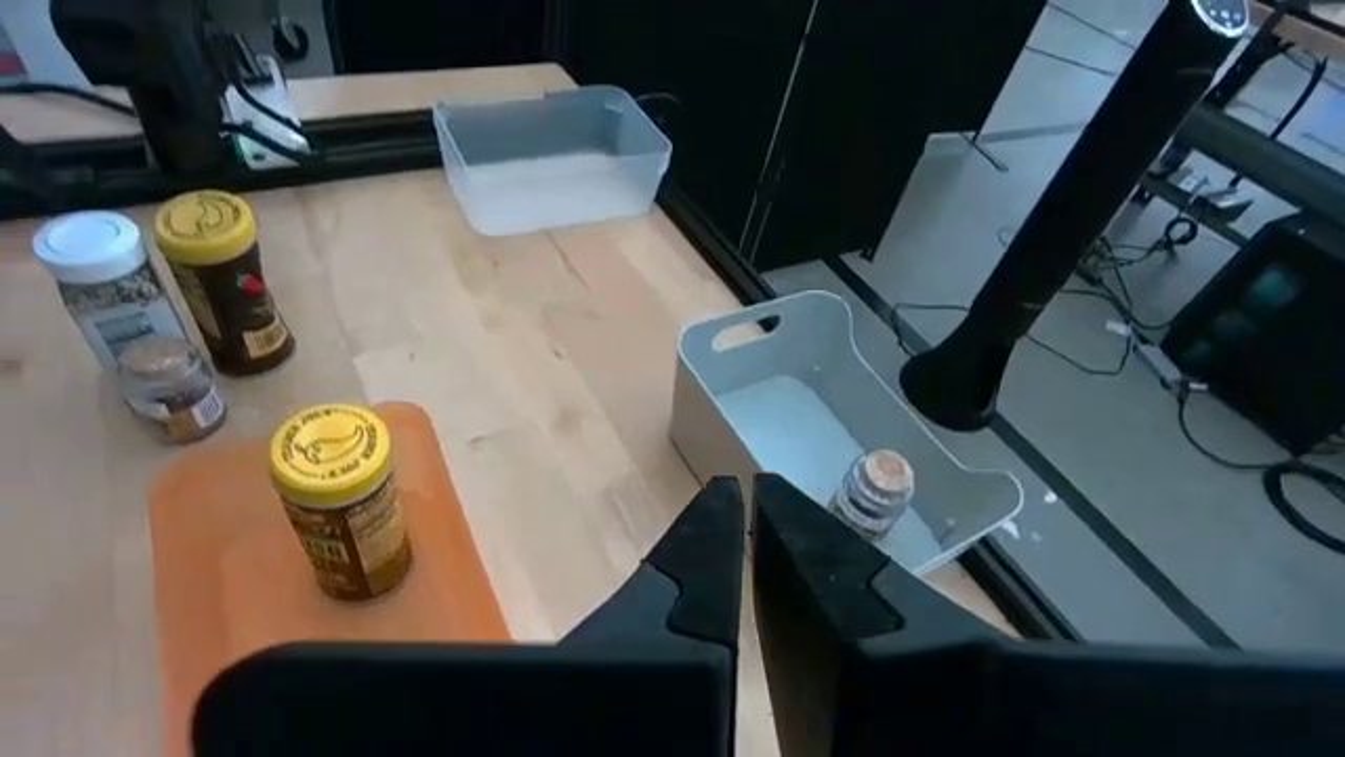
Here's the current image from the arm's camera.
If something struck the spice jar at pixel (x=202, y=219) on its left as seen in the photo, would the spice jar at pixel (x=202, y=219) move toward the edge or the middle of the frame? the middle
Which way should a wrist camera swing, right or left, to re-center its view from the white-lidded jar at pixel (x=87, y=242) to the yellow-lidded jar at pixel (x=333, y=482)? right
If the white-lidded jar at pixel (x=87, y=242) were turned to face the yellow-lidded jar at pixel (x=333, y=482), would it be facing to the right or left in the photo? right
